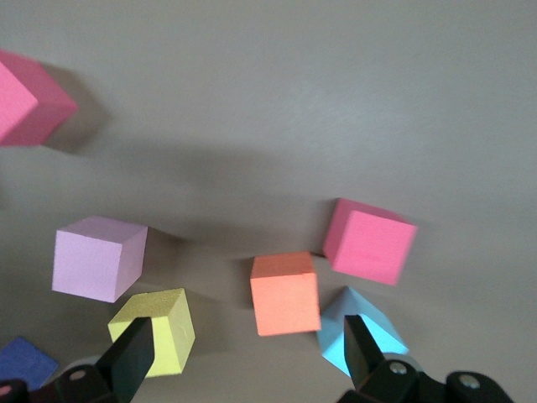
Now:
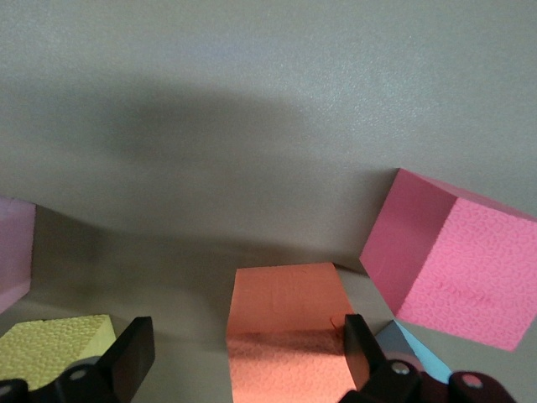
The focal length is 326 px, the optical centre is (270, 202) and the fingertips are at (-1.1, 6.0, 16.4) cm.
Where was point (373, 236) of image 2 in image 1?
[328, 234]
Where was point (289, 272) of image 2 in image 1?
[284, 257]
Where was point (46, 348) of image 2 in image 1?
[149, 311]
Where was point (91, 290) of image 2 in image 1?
[174, 273]
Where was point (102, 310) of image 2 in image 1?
[180, 285]
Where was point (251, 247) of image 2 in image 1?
[263, 243]
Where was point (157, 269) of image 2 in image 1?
[210, 259]
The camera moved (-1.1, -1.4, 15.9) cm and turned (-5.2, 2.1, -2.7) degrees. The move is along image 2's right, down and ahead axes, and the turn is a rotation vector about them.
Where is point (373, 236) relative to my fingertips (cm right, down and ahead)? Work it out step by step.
Match in image 1: (328, 234)
Lens distortion: small
Corrected for the turn = (328, 234) rotated by (5.2, -2.1, 2.7) degrees = (315, 207)
Parallax in x = 315 − 373 = -58 px
Pixels from centre = 315 − 270 = 45 px
Depth = (focal length × move right − pixels from centre × move ahead) / parallax = (326 × (-1.1) − 45 × 15.9) / (-58) = (-358.6 − 715.5) / (-58) = -1074.1 / (-58) = 18.5 cm
Right of the camera = (x − centre x) × depth / focal length = (373 − 270) × 18.5 / 326 = 5.8 cm
Down from the camera = (y − centre y) × depth / focal length = (236 − 202) × 18.5 / 326 = 1.9 cm
Offset = (right, down, depth) − fingertips = (5.8, 1.9, 18.5) − (-1.1, 6.0, 16.4) = (6.9, -4.1, 2.1) cm
If I closed now, would that point be between the fingertips? no
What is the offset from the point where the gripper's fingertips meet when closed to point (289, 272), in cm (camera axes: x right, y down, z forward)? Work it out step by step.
Match in image 1: (284, 257)
Lens distortion: small
Corrected for the turn = (284, 257) rotated by (5.2, -2.1, 2.7) degrees = (270, 227)
Parallax in y = 227 − 272 = -45 px
Pixels from centre = 227 − 202 = 25 px
Depth = (focal length × move down − pixels from centre × move ahead) / parallax = (326 × (-1.4) − 25 × 15.9) / (-45) = (-456.4 − 397.5) / (-45) = -853.9 / (-45) = 19.0 cm
Right of the camera = (x − centre x) × depth / focal length = (289 − 270) × 19.0 / 326 = 1.1 cm
Down from the camera = (y − centre y) × depth / focal length = (272 − 202) × 19.0 / 326 = 4.1 cm
Offset = (right, down, depth) − fingertips = (1.1, 4.1, 19.0) − (-1.1, 6.0, 16.4) = (2.2, -1.9, 2.6) cm
If I closed now, would that point be between the fingertips? no
